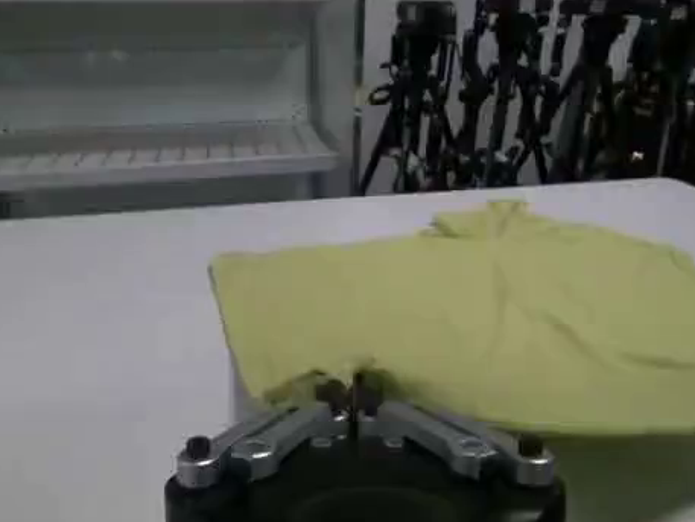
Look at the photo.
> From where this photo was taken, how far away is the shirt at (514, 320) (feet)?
1.6 ft
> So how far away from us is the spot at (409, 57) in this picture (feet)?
4.3 ft
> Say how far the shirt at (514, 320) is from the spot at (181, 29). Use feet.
4.1 ft
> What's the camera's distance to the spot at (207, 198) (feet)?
4.9 ft
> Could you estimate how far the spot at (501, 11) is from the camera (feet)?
4.3 ft
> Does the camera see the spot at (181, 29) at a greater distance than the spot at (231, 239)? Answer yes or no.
Yes
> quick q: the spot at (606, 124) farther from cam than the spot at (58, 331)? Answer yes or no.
Yes
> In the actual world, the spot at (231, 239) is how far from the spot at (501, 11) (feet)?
3.5 ft
